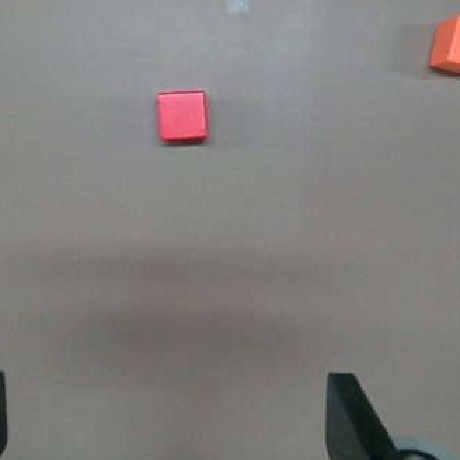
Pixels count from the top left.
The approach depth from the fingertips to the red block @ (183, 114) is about 40.4 cm.
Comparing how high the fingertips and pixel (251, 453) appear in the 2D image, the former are higher.
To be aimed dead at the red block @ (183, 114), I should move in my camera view up.
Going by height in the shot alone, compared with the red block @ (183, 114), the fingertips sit lower.
